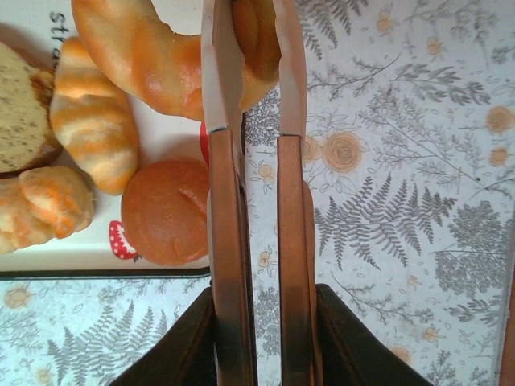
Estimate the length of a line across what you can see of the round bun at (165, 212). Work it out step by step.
Real span ~ 8.8 cm
Edge pixels: (165, 159), (165, 264)
Span in pixels = 264 - 159 = 105 px
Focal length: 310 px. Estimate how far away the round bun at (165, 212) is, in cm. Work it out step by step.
Distance = focal length * real span / span in pixels = 310 * 8.8 / 105 = 26.0 cm
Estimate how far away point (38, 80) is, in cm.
25.4
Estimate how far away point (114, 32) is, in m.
0.13
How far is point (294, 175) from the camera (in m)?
0.08
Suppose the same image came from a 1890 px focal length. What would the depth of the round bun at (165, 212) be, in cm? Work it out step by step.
Distance = focal length * real span / span in pixels = 1890 * 8.8 / 105 = 158.4 cm
